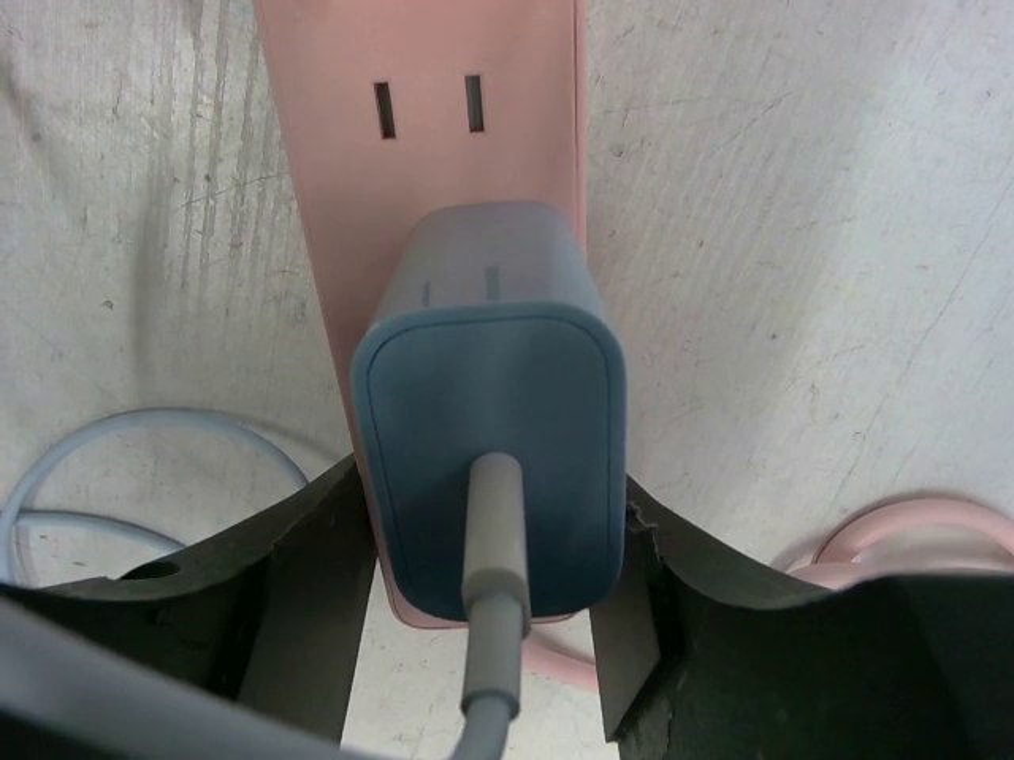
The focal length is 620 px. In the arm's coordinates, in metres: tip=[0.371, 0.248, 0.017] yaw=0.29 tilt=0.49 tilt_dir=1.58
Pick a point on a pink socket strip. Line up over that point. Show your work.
Pink socket strip: pixel (420, 110)
Going straight down, the gripper lands at: (479, 448)
Error right in the image ~ -0.011 m
Error up in the image ~ 0.076 m
Image right, in the arm's axes = (cos(yaw), sin(yaw)) = (cos(0.29), sin(0.29)) = (0.958, 0.286)
Image up, in the arm's axes = (-sin(yaw), cos(yaw)) = (-0.286, 0.958)
Move = error right * image right + error up * image up = -0.011 * (0.958, 0.286) + 0.076 * (-0.286, 0.958) = (-0.032, 0.070) m
Target = tip + move = (0.371, 0.248) + (-0.032, 0.070) = (0.339, 0.318) m
Length of the move = sqrt((-0.032)**2 + 0.070**2) = 0.077 m
Already lined up (within 0.02 m)? 0.077 >= 0.02, so no
